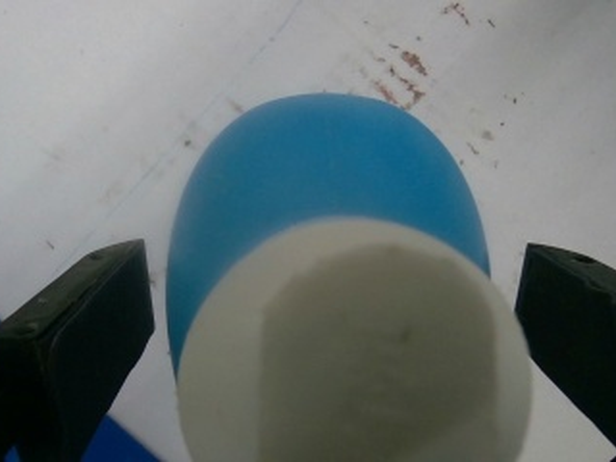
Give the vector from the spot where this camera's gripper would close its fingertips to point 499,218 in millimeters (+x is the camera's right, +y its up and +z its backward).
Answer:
(98, 14, -115)

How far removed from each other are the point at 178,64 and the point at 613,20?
22.6 cm

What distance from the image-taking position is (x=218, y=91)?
0.216 meters

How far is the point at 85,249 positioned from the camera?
0.222 meters

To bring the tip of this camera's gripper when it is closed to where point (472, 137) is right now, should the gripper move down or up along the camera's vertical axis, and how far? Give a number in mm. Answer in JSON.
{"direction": "up", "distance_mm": 57}

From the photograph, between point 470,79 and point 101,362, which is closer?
point 101,362

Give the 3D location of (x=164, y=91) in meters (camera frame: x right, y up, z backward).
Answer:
(-0.075, 0.073, -0.215)

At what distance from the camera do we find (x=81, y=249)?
222 mm

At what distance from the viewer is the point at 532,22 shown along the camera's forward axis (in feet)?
0.720

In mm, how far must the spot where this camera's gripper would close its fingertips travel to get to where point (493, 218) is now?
150

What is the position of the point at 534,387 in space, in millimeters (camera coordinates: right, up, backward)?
(125, -87, -236)

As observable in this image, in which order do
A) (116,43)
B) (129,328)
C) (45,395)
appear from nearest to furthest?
1. (45,395)
2. (129,328)
3. (116,43)

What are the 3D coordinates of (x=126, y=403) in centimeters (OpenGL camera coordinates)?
(-10.3, -9.7, -23.0)

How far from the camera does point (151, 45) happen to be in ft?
0.699

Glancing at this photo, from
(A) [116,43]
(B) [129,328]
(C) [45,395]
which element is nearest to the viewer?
(C) [45,395]

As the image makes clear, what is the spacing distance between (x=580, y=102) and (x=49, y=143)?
0.926 ft

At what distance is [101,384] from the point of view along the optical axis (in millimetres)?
74

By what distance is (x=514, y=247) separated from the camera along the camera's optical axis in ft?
0.756

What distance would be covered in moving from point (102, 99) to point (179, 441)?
19.3 centimetres

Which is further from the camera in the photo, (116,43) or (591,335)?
(116,43)

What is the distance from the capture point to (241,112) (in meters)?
0.218

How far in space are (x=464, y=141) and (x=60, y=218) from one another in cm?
22.1

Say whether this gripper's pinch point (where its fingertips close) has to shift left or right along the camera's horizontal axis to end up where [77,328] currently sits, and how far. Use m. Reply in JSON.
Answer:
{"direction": "left", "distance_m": 0.042}

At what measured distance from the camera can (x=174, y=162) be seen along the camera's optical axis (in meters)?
0.219

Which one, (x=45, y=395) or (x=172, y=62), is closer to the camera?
(x=45, y=395)

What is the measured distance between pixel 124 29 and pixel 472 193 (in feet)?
0.664

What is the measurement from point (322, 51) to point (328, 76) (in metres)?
0.013
